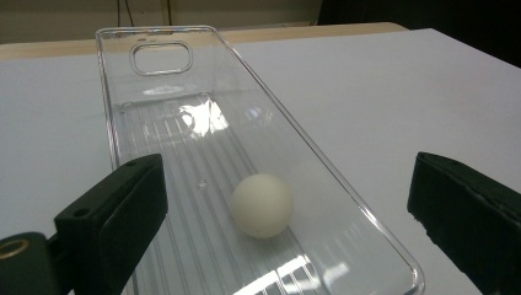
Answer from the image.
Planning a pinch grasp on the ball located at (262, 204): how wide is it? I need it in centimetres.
4.0 cm
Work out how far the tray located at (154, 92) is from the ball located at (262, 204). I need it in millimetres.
195 mm
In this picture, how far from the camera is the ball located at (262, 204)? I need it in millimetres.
161 mm
